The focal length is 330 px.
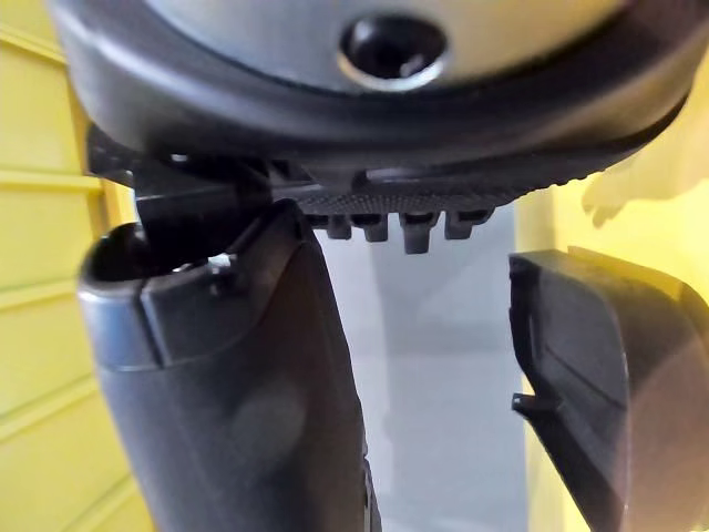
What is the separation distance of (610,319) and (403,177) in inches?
2.42

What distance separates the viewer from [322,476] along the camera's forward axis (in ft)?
0.24

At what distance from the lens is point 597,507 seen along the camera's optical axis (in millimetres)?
79

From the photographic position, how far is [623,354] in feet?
0.25

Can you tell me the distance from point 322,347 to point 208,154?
4.5cm

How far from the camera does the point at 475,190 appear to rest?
0.262ft

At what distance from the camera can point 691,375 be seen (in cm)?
6.9

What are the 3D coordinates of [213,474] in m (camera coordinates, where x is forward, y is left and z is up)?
(0.061, 0.027, -0.037)

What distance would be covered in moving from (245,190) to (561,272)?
8.7 cm

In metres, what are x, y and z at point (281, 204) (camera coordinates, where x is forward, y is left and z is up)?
(0.074, 0.018, 0.015)

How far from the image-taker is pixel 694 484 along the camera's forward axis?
0.227ft

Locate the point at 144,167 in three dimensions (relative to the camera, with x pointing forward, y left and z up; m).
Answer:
(0.062, 0.040, 0.019)

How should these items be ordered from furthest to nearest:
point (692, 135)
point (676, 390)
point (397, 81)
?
point (692, 135) → point (676, 390) → point (397, 81)

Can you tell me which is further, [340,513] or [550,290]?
[550,290]

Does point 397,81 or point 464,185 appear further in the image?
point 464,185

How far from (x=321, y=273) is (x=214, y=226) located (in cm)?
2.6

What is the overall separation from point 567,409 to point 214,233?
0.439 ft

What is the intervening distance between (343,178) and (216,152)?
2.5cm

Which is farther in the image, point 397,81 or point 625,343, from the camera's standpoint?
point 625,343

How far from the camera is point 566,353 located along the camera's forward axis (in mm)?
132

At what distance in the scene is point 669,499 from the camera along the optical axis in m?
0.07

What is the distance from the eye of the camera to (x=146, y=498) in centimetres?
6.2

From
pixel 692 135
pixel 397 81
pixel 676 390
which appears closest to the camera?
pixel 397 81
